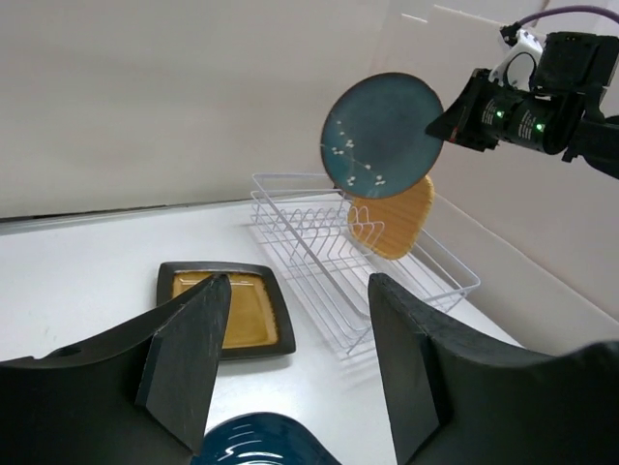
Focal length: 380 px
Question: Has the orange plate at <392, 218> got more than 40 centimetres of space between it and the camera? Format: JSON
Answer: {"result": true}

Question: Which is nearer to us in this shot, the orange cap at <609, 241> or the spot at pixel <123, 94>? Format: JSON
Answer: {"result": null}

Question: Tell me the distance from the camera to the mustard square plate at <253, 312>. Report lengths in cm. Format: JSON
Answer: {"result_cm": 61.4}

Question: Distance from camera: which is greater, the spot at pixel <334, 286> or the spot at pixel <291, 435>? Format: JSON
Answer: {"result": "spot at pixel <334, 286>"}

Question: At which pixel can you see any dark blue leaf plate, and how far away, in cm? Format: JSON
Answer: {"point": [256, 441], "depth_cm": 41.8}

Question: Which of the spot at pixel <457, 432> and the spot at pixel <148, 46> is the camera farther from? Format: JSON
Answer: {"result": "spot at pixel <148, 46>"}

